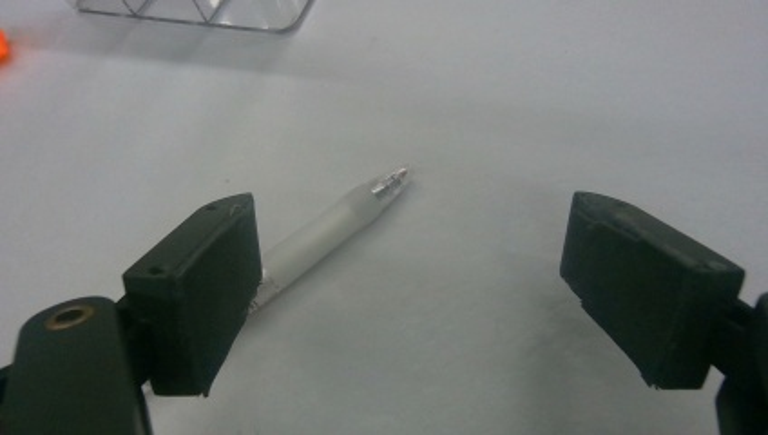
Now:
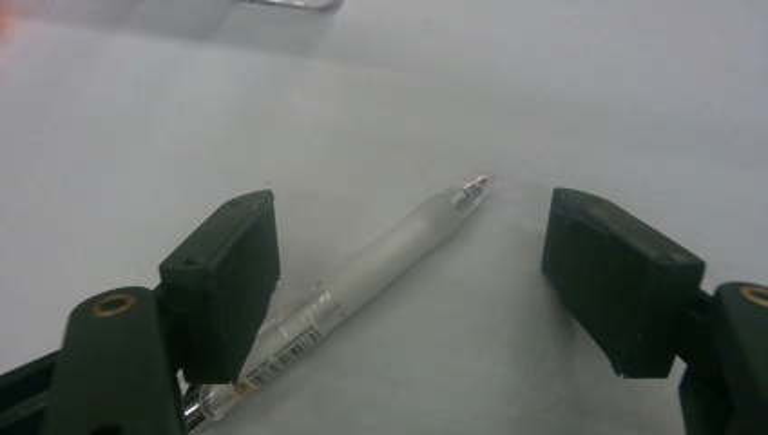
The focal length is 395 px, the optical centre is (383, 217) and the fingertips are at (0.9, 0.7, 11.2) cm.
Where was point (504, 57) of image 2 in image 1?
[435, 67]
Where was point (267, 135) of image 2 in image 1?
[231, 140]
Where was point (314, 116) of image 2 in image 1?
[271, 124]
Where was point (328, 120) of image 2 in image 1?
[283, 126]
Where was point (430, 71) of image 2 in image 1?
[371, 82]
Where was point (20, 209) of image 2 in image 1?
[23, 208]
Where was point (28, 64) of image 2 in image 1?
[35, 86]
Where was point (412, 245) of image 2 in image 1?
[337, 230]
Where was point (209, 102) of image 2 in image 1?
[183, 114]
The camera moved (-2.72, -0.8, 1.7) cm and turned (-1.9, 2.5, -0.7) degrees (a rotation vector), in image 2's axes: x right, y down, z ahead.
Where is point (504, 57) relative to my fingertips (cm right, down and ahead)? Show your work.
Match in image 1: (435, 67)
Lens distortion: small
Corrected for the turn = (435, 67) rotated by (1.9, -2.5, 0.7) degrees = (420, 53)
Disparity in x = 420 − 504 = -84 px
Pixels from centre = 420 − 383 = 37 px
Depth = (focal length × move right − pixels from centre × move ahead) / disparity = (395 × (-2.72) − 37 × 1.7) / (-84) = (-1074.4 − 62.9) / (-84) = -1137.3 / (-84) = 13.5 cm
Right of the camera = (x − centre x) × depth / focal length = (504 − 383) × 13.5 / 395 = 4.1 cm
Down from the camera = (y − centre y) × depth / focal length = (57 − 217) × 13.5 / 395 = -5.5 cm
From the fingertips = (right, down, depth) − fingertips = (4.1, -5.5, 13.5) − (0.9, 0.7, 11.2) = (3.2, -6.2, 2.3) cm
Between the fingers? no
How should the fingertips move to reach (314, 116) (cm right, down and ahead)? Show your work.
Match in image 1: (271, 124)
Lens distortion: small
Corrected for the turn = (271, 124) rotated by (1.9, -2.5, 0.7) degrees = (252, 107)
Disparity in x = 252 − 314 = -62 px
Pixels from centre = 252 − 383 = -131 px
Depth = (focal length × move right − pixels from centre × move ahead) / disparity = (395 × (-2.72) − (-131) × 1.7) / (-62) = (-1074.4 − (-222.7)) / (-62) = -851.7 / (-62) = 13.7 cm
Right of the camera = (x − centre x) × depth / focal length = (314 − 383) × 13.7 / 395 = -2.4 cm
Down from the camera = (y − centre y) × depth / focal length = (116 − 217) × 13.7 / 395 = -3.5 cm
From the fingertips = (right, down, depth) − fingertips = (-2.4, -3.5, 13.7) − (0.9, 0.7, 11.2) = (-3.3, -4.2, 2.5) cm
Between the fingers? no
